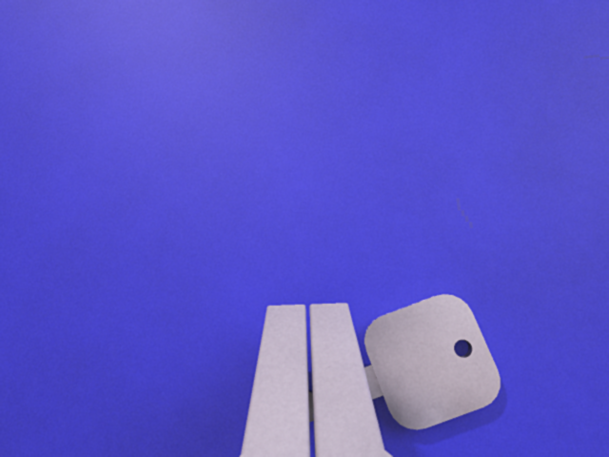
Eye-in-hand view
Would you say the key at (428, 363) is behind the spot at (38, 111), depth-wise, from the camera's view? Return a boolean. False
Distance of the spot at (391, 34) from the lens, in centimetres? 11.5 centimetres.
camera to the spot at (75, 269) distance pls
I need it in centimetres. 11.2 centimetres.
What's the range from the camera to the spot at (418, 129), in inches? 4.3 inches.
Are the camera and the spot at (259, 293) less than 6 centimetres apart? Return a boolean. False
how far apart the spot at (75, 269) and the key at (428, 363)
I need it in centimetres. 9.0 centimetres.
